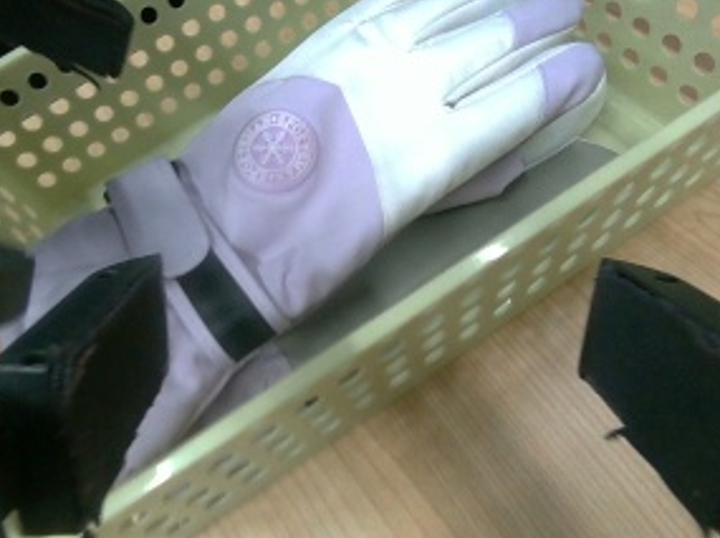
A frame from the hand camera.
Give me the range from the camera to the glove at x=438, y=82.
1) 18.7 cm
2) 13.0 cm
1
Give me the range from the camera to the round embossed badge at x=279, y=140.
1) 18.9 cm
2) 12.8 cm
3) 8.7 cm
1
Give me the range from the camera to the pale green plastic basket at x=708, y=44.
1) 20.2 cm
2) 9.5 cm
1
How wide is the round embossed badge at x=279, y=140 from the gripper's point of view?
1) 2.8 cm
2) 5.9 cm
1
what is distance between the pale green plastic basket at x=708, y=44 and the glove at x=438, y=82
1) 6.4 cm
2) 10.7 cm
2
